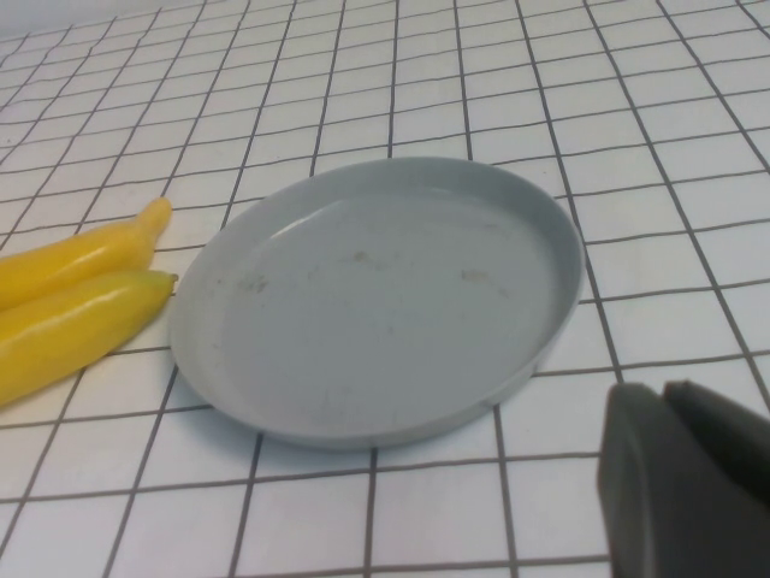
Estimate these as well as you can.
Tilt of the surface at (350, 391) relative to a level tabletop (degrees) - 1 degree
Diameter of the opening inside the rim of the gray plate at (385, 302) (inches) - 7 in
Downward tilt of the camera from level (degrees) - 41 degrees
